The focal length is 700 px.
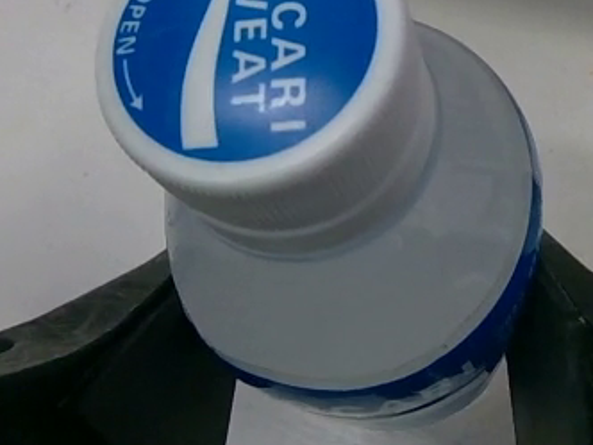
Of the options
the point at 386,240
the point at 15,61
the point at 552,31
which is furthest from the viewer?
the point at 15,61

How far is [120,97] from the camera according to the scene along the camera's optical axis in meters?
0.075

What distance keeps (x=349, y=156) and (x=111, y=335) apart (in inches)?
1.47

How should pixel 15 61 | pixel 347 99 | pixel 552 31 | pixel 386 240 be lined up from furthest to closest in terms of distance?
pixel 15 61, pixel 552 31, pixel 386 240, pixel 347 99

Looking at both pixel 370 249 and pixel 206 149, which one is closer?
pixel 206 149

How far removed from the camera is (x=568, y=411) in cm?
8.2

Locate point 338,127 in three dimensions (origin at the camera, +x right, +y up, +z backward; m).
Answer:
(0.004, 0.009, -0.068)

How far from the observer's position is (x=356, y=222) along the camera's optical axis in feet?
0.272

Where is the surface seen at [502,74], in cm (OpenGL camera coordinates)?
(8.3, 6.0, -27.1)

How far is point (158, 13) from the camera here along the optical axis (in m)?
0.077

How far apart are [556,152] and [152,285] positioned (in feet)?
0.646

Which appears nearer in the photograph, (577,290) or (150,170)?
(150,170)

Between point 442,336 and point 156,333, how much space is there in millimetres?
38

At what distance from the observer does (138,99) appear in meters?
0.074

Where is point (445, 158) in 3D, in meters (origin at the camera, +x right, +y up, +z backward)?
(0.020, 0.009, -0.093)

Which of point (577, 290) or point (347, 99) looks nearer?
point (347, 99)

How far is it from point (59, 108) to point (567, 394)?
28.3 centimetres

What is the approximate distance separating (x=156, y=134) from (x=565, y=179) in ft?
0.704

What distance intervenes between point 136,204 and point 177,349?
19.9 cm

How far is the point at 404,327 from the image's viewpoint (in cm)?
9.5

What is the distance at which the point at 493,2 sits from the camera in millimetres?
281

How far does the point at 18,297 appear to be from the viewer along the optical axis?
298 mm

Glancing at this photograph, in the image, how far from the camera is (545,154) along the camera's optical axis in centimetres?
25.8
